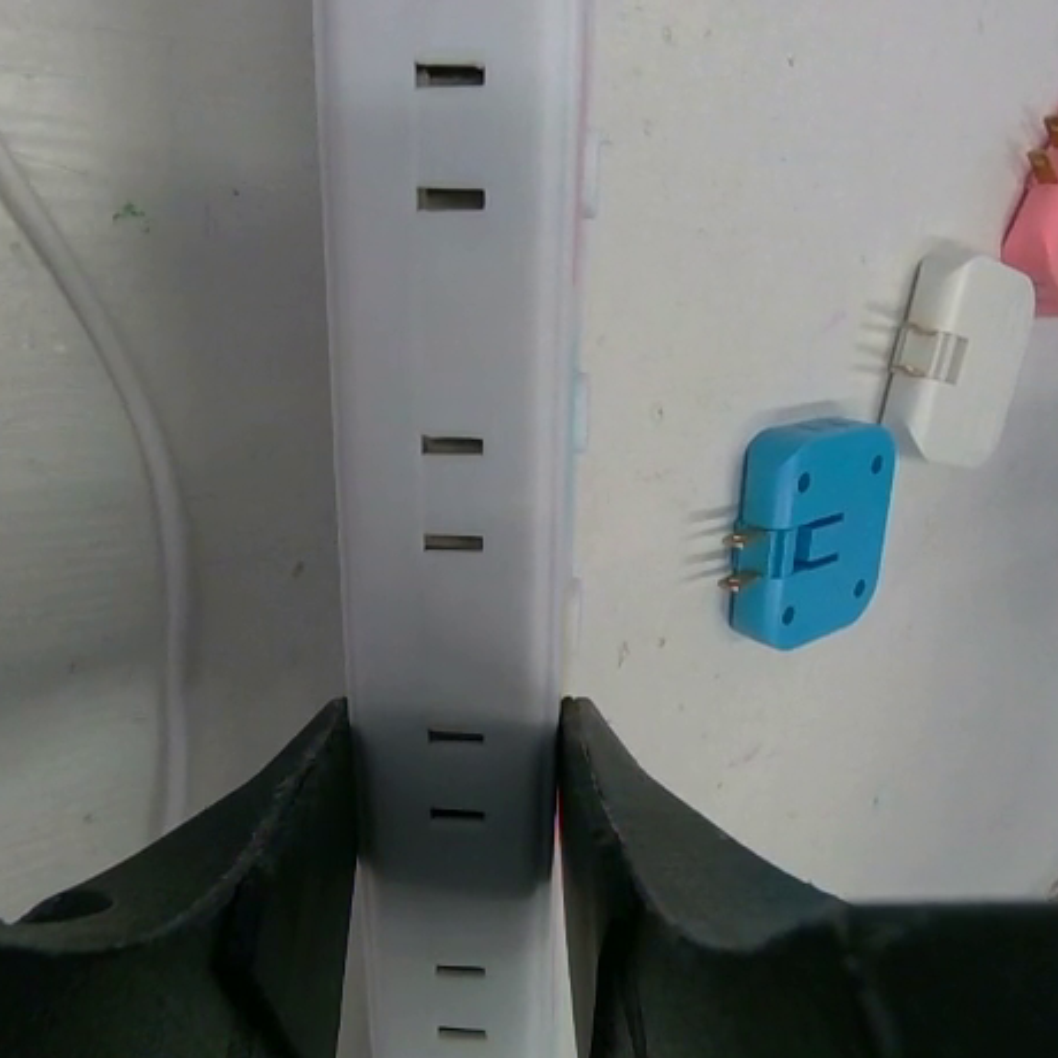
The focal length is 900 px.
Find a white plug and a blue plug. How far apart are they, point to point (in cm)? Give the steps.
White plug: at (967, 332), depth ≈ 27.8 cm
Blue plug: at (808, 534), depth ≈ 25.4 cm
Offset in the image plane ≈ 8.6 cm
Depth offset = 27.8 - 25.4 = 2.4 cm
Total distance = sqrt(offset in the image plane^2 + depth offset^2) = sqrt(8.6^2 + 2.4^2) = 8.9 cm
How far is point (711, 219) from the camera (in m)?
0.220
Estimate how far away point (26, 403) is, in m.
0.141
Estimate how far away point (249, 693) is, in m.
0.179
